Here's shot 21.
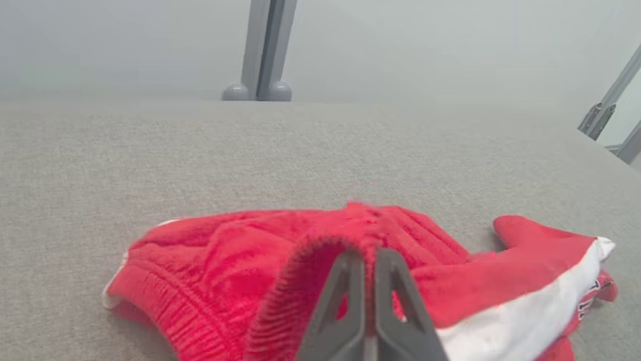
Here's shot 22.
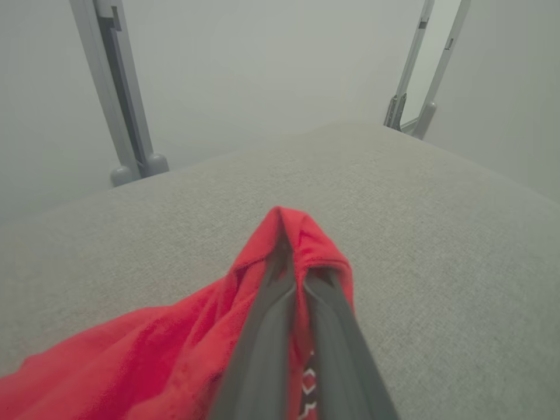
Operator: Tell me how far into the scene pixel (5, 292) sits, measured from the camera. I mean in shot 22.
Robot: 0.213 m
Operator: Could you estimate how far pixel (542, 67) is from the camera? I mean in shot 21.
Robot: 1.025 m
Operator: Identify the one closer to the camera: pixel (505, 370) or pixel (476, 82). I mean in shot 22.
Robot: pixel (505, 370)
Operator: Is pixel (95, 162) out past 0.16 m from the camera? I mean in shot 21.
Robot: yes
